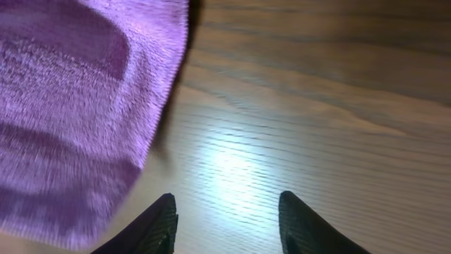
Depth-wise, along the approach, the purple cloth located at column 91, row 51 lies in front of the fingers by 13.8 centimetres.
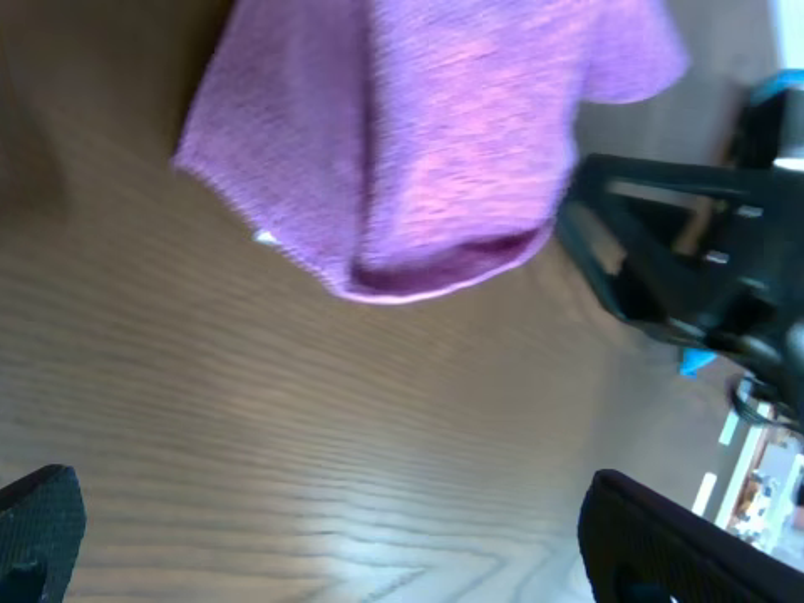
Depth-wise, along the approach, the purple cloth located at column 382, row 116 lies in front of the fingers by 11.9 centimetres.
